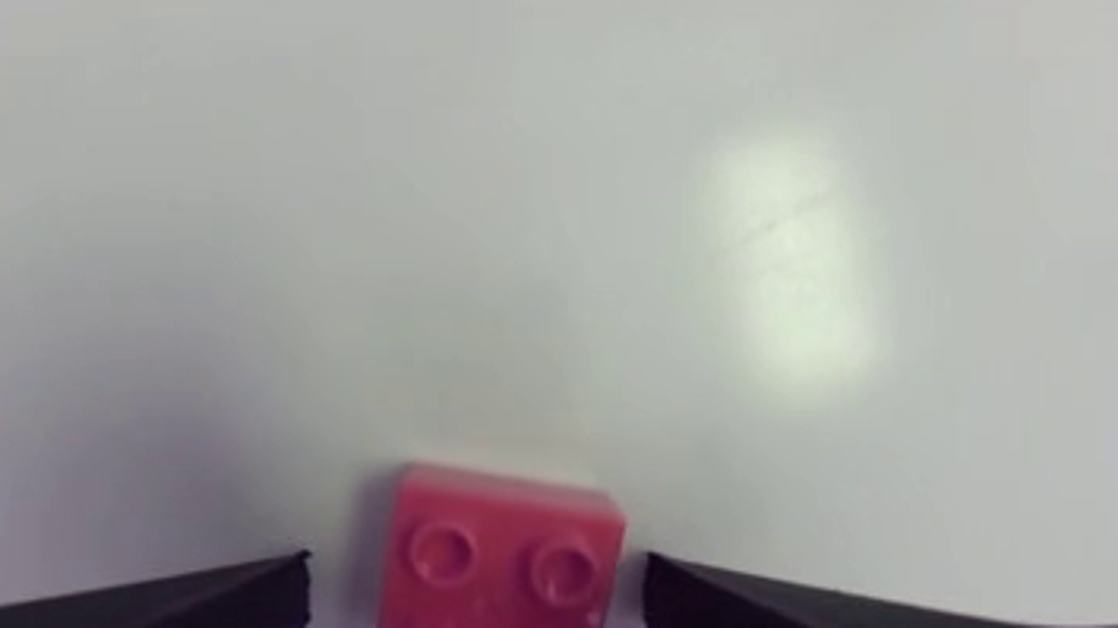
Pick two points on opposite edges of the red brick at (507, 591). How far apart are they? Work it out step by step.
True size ≈ 3.2 cm
Endpoints: (381, 570), (608, 608)
Apparent size = √((608 − 381)² + (608 − 570)²) = 230 px
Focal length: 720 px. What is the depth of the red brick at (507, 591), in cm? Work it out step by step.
Depth = focal length × true size / apparent size = 720 × 3.2 / 230 = 10.0 cm
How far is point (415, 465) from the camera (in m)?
0.115
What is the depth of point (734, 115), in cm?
11.1
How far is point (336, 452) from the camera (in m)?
0.115
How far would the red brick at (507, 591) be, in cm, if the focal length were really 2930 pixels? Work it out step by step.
Depth = focal length × true size / apparent size = 2930 × 3.2 / 230 = 40.8 cm
